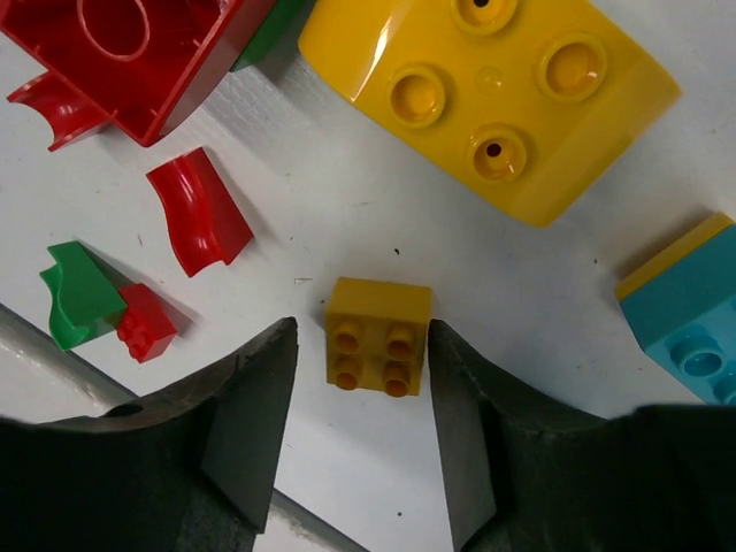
In camera coordinates, the cyan brick at 685,305 has a depth of 10.1 centimetres.
The estimated depth of the large yellow brick at 493,97 from the camera is 7.0 centimetres.
The small yellow brick at 377,335 has a depth from the camera of 13.6 centimetres.
